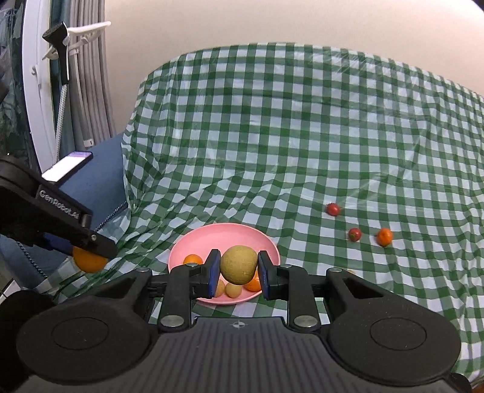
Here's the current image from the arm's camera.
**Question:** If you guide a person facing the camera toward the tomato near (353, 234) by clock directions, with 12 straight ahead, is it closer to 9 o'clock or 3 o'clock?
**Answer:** 9 o'clock

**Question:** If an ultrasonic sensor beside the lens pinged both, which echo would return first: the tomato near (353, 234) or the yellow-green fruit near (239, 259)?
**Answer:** the yellow-green fruit

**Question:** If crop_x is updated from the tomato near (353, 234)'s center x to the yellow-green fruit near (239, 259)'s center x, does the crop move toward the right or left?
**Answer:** left

